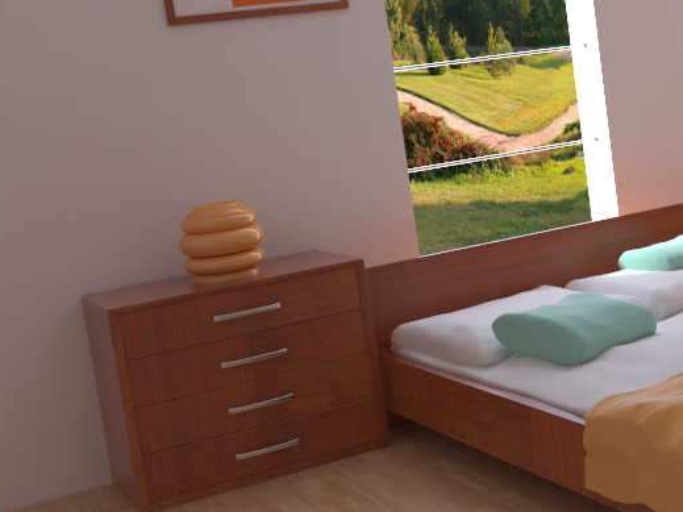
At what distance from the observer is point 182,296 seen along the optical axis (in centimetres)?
350

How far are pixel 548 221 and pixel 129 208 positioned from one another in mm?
3486

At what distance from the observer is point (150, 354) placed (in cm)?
348

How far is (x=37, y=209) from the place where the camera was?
3.73m

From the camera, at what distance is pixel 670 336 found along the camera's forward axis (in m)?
3.32

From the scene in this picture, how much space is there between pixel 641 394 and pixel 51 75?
6.84 ft

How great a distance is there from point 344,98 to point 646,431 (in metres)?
1.94

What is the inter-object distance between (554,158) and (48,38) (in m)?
3.72

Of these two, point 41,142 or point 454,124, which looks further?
point 454,124

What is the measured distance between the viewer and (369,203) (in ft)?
13.6

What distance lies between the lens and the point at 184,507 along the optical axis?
3516 millimetres

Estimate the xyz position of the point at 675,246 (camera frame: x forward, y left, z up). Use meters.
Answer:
(4.01, -1.17, 0.03)

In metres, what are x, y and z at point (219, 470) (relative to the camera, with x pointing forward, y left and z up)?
(3.59, 0.37, -0.65)

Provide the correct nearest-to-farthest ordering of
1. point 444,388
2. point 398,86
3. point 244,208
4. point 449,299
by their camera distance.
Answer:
1. point 444,388
2. point 244,208
3. point 449,299
4. point 398,86

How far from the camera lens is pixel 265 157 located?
400cm

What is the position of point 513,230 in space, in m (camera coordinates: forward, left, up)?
(6.72, -1.00, 0.14)

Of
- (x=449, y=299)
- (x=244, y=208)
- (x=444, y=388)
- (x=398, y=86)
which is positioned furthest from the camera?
(x=398, y=86)

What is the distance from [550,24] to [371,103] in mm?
2852

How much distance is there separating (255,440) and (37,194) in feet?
3.38

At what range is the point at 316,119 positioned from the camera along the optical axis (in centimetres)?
406

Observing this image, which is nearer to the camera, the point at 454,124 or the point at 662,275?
the point at 662,275

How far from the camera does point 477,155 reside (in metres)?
6.63

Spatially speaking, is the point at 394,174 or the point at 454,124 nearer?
the point at 394,174
